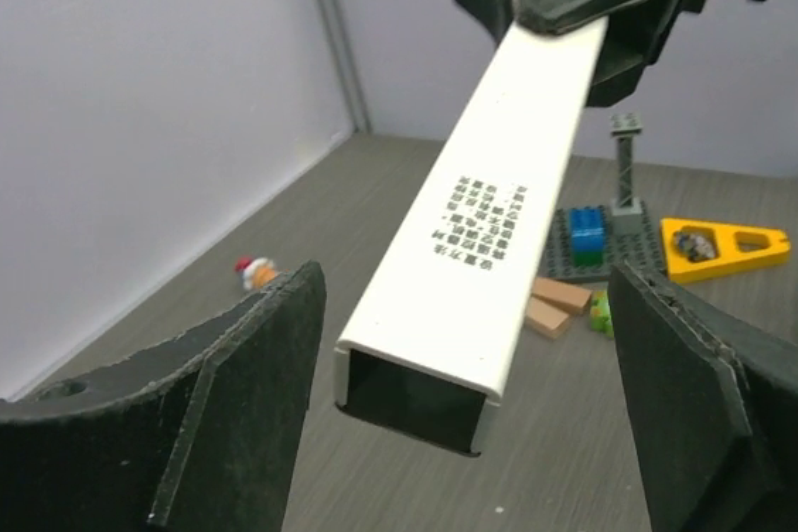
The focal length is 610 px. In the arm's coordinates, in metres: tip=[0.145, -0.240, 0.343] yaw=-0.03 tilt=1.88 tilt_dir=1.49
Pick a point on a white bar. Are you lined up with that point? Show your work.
White bar: pixel (437, 317)
Going straight down, the gripper lands at: (476, 278)
Error right in the picture ≈ -0.003 m
Error up in the picture ≈ -0.038 m
Picture right, in the arm's axes = (cos(yaw), sin(yaw)) = (cos(-0.03), sin(-0.03)) = (1.000, -0.030)
Picture up, in the arm's axes = (-sin(yaw), cos(yaw)) = (0.030, 1.000)
Move = error right × picture right + error up × picture up = -0.003 × (1.000, -0.030) + (-0.038) × (0.030, 1.000) = (-0.004, -0.038) m
Target = tip + move = (0.145, -0.240) + (-0.004, -0.038) = (0.141, -0.278) m
Length of the move = √((-0.004)² + (-0.038)²) = 0.038 m
Lined up (within 0.02 m)? 0.038 ≥ 0.02, so no
